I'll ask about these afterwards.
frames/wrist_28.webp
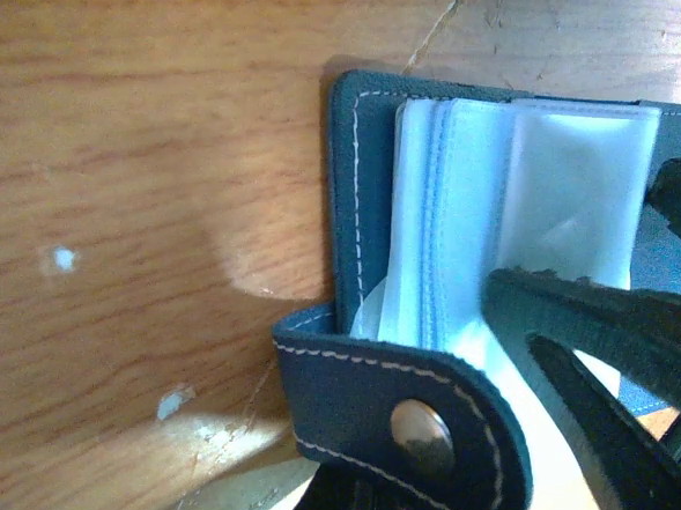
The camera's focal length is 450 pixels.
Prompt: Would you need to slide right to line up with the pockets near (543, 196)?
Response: yes

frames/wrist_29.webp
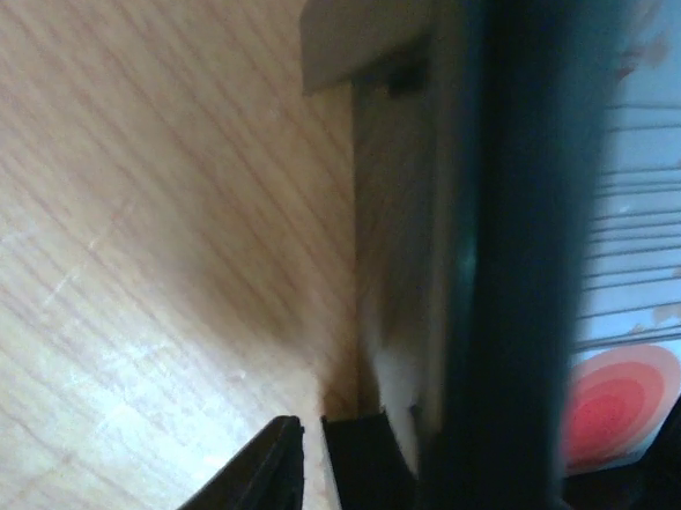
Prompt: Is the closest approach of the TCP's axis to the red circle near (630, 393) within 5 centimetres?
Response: no

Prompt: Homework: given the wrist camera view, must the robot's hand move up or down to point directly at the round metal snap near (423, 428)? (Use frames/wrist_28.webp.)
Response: up

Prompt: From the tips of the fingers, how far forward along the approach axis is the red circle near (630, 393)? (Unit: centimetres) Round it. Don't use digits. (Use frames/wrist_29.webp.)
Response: three centimetres

